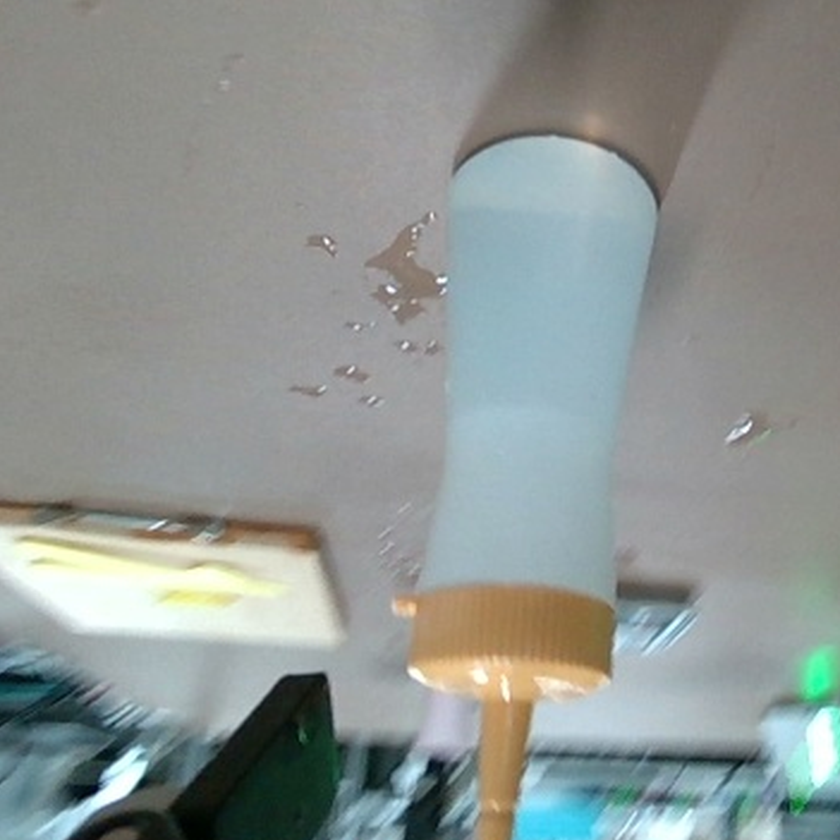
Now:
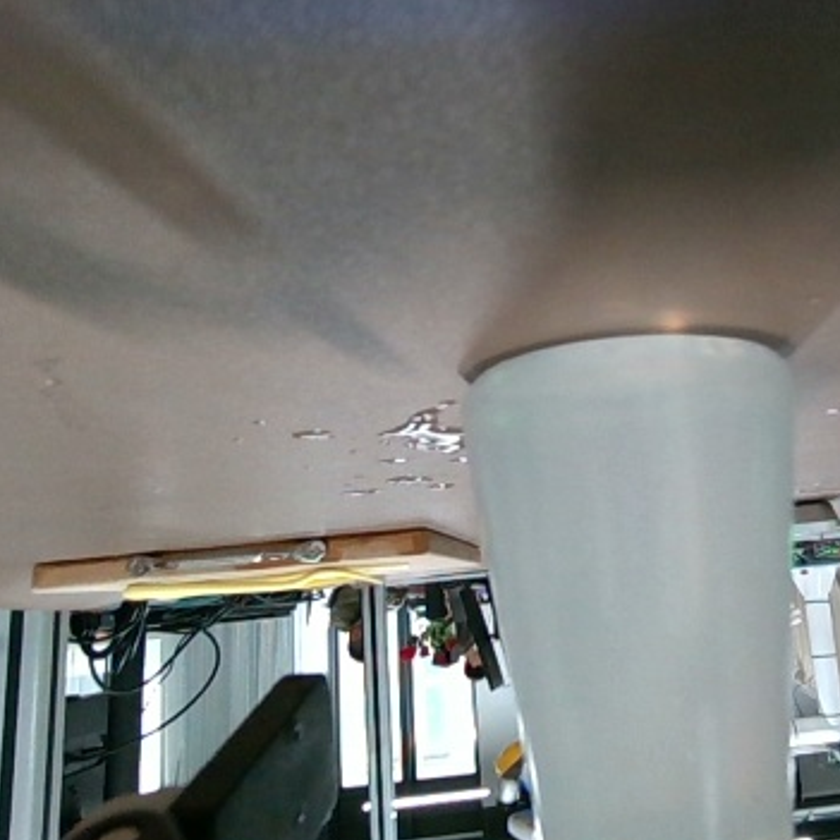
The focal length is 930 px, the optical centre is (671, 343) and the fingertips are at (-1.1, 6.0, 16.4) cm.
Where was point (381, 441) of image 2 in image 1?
[360, 280]
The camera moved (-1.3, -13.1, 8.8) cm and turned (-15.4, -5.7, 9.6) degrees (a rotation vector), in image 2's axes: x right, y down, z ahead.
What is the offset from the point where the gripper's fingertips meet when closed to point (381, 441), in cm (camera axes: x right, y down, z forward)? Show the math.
Same point in image 1: (360, 280)
Lens distortion: small
With the camera's turn undone = (360, 280) rotated by (15.4, 5.7, -9.6) degrees = (420, 72)
Shift in y = 72 − 441 = -369 px
Pixels from centre = 72 − 343 = -271 px
Depth = (focal length × move down − pixels from centre × move ahead) / shift = (930 × (-13.1) − (-271) × 8.8) / (-369) = (-12183 − (-2384.8)) / (-369) = -9798.2 / (-369) = 26.6 cm
Right of the camera = (x − centre x) × depth / focal length = (381 − 671) × 26.6 / 930 = -8.3 cm
Down from the camera = (y − centre y) × depth / focal length = (441 − 343) × 26.6 / 930 = 2.8 cm
From the fingertips = (right, down, depth) − fingertips = (-8.3, 2.8, 26.6) − (-1.1, 6.0, 16.4) = (-7.2, -3.2, 10.2) cm
Between the fingers? no
